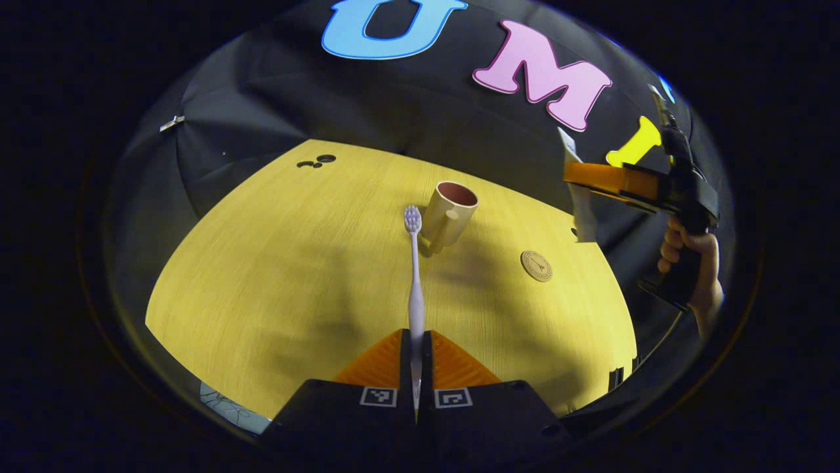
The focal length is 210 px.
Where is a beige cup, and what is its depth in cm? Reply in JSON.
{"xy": [453, 204], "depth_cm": 30.6}
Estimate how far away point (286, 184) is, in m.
0.369
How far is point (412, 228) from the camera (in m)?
0.161
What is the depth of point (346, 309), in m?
0.235
